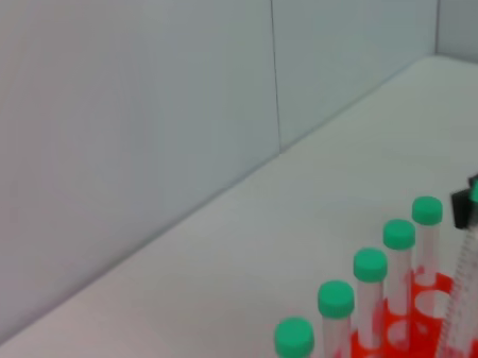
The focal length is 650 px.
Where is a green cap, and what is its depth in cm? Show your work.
Pixel: (336, 293)
Endpoints: (336, 280), (336, 318)
Size in pixels = 318 - 280 = 38 px
Physical size ~ 2.0 cm
Depth = focal length * physical size / size in pixels = 650 * 2.0 / 38 = 34.2 cm
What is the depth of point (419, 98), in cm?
84.9
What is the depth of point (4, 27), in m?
0.44
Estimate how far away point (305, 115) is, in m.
0.75
